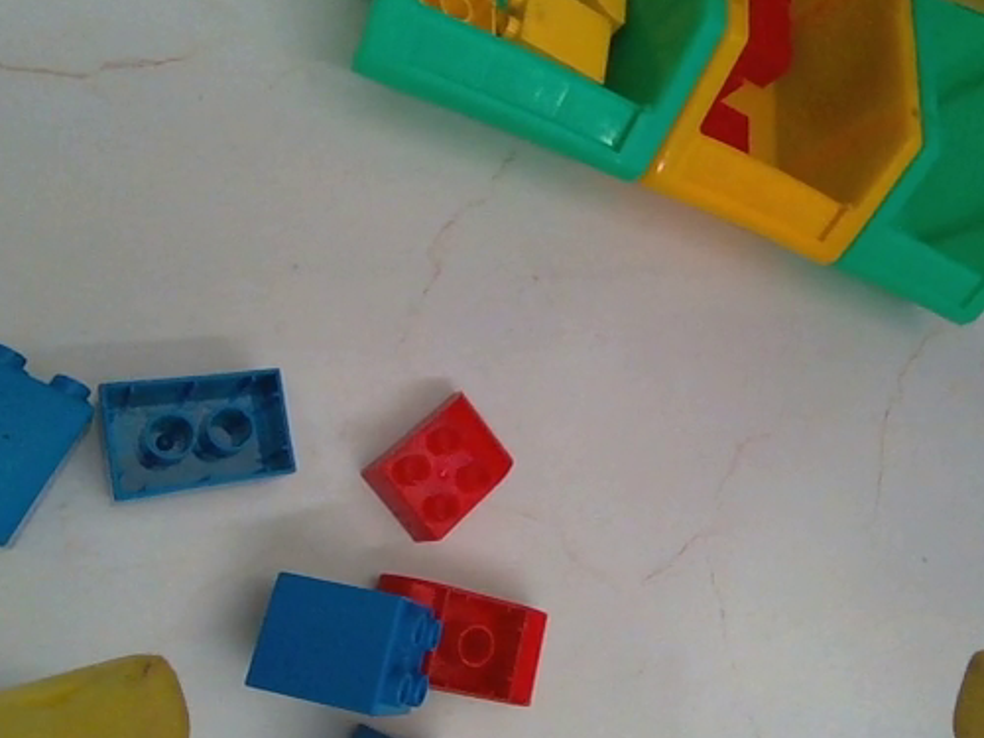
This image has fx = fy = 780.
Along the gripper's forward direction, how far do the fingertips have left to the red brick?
roughly 0.124 metres
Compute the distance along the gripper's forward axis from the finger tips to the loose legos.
roughly 0.154 metres
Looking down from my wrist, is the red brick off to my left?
yes
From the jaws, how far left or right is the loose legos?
left by 0.042 metres
